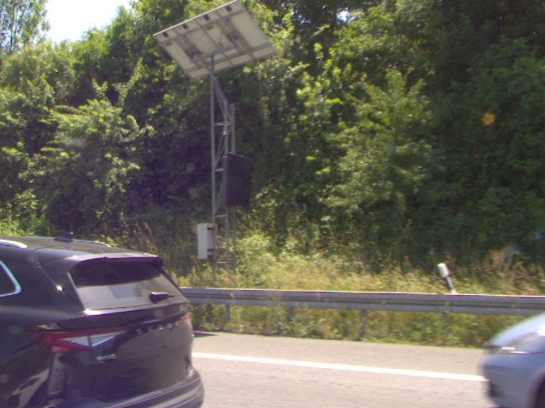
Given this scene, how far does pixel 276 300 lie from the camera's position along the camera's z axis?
494 inches

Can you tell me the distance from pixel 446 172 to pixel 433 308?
3743 millimetres

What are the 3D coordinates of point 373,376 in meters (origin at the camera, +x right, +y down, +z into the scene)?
(1.20, 2.02, 8.49)

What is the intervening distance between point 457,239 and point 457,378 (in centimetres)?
785

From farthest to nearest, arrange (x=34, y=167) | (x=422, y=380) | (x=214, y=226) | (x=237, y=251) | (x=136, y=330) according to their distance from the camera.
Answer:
1. (x=34, y=167)
2. (x=237, y=251)
3. (x=214, y=226)
4. (x=422, y=380)
5. (x=136, y=330)

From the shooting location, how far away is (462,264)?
15.4m

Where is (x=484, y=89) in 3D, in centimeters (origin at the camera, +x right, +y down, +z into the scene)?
(469, -249, 1696)

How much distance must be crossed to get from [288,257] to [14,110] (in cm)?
1217

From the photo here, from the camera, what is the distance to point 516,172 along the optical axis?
16337 millimetres

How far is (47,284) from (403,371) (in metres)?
6.22

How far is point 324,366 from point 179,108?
1257cm

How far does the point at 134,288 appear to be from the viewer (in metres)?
4.16

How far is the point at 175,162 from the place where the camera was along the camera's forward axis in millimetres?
20343

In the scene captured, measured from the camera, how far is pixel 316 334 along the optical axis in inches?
487

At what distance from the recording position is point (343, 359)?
982cm

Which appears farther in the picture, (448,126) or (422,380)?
(448,126)

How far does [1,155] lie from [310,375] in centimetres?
1627

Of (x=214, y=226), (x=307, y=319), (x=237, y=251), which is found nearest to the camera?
(x=307, y=319)

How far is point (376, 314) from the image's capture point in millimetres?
12731

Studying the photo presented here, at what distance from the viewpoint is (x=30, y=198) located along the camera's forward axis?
2028cm

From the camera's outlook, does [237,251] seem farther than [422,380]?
Yes

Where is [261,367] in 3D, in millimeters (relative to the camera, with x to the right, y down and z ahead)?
(-145, 2069, 8944)
